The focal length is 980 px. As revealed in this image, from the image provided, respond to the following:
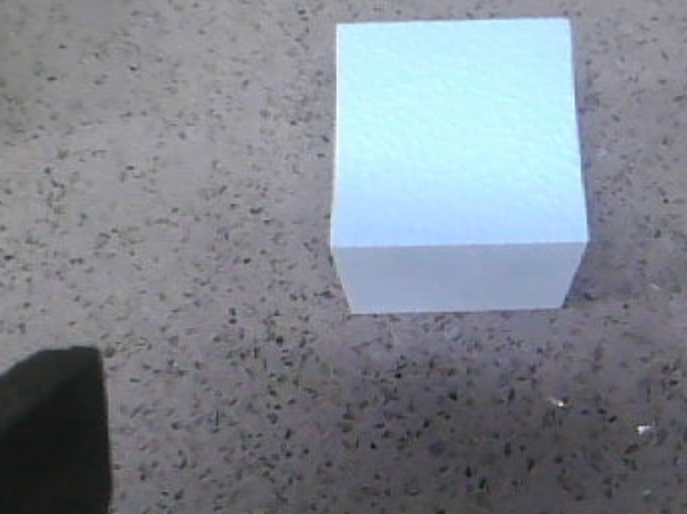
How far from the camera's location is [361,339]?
0.924ft

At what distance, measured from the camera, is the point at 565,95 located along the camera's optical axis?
23.2 cm

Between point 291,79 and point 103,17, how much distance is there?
67mm

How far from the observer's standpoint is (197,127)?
309 millimetres

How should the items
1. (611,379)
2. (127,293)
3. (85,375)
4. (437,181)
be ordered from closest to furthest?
(85,375), (437,181), (611,379), (127,293)

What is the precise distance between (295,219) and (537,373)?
8.4 cm

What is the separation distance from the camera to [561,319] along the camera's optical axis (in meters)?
0.277

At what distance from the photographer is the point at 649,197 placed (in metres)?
0.286

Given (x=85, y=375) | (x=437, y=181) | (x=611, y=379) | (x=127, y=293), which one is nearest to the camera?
(x=85, y=375)

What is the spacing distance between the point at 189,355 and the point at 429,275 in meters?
0.079

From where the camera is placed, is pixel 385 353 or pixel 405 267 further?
pixel 385 353

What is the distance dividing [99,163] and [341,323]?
9.2cm

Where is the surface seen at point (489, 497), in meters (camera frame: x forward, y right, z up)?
(0.264, 0.039, -0.063)

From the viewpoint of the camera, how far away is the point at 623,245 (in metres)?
0.282

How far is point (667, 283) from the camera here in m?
0.277

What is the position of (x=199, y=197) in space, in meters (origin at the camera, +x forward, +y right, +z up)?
(0.301, -0.043, 0.018)

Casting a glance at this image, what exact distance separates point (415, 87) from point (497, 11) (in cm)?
9.0

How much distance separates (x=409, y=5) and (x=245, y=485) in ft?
0.513

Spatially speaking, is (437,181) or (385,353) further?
(385,353)

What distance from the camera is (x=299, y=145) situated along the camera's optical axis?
30.3 cm

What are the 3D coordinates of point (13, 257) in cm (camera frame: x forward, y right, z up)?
(30.2, -9.6, 0.1)

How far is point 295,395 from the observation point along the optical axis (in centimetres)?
27.9

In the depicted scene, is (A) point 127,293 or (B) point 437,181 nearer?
(B) point 437,181
